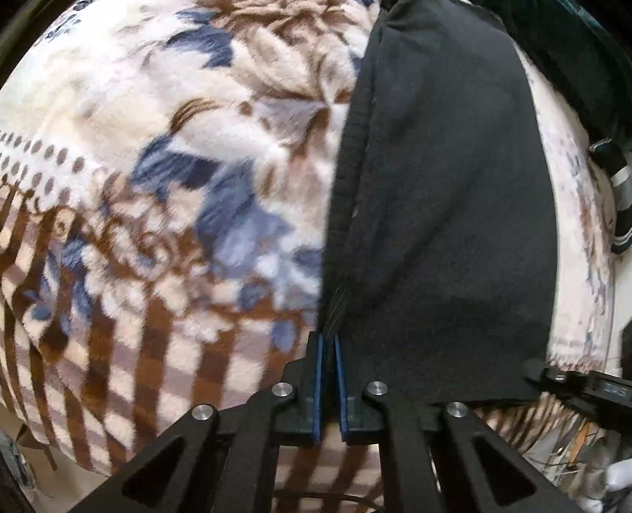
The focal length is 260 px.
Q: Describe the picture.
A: A black gripper reaches over a piece of black fabric lying on a plush blanket with brown checks and blue and beige flowers.
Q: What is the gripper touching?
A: The black fabric
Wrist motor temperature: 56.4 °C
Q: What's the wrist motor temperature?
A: 56.4 °C
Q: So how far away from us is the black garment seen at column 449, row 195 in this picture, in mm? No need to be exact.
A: About 152 millimeters
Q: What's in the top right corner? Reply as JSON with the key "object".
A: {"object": "dark teal cloth"}
